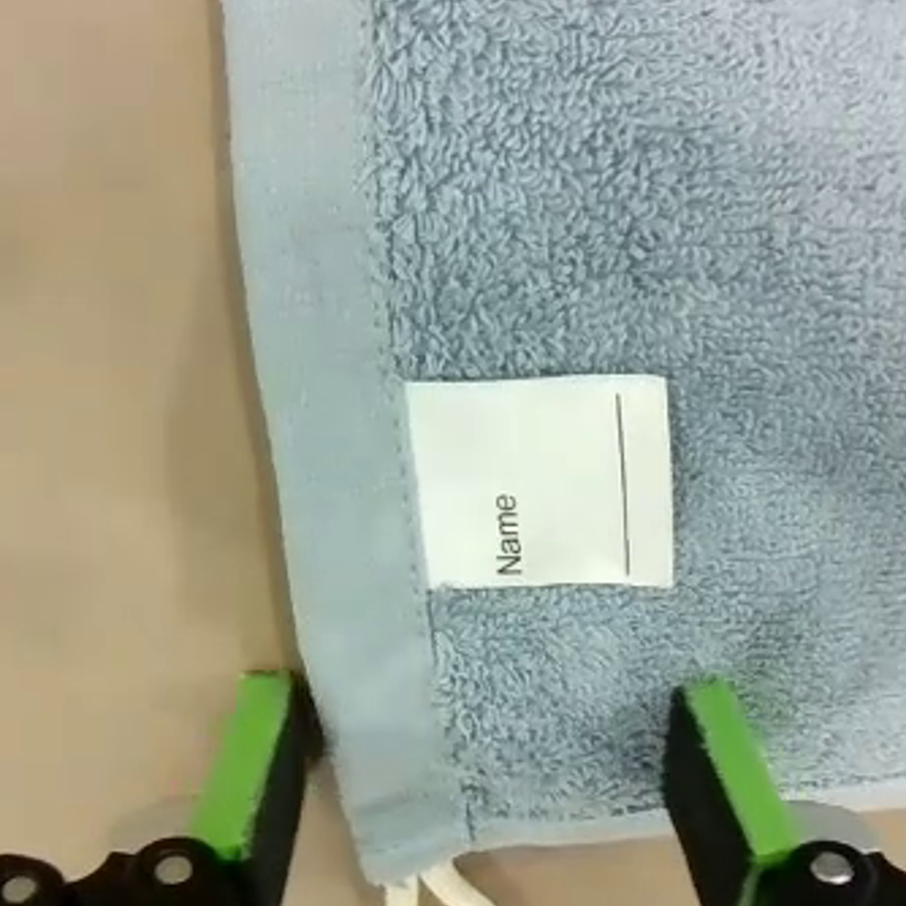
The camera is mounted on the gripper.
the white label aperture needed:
35mm
